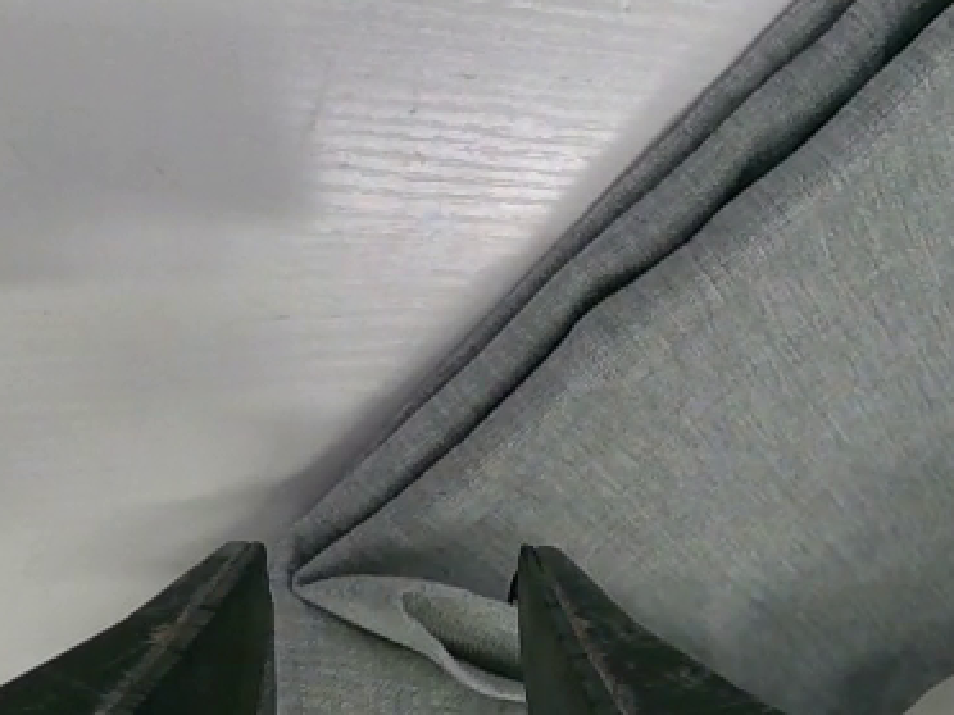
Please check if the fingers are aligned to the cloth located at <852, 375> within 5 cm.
No
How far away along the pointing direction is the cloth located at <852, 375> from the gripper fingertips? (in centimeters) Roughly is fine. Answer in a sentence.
The approach depth from the fingertips to the cloth located at <852, 375> is about 9 cm.
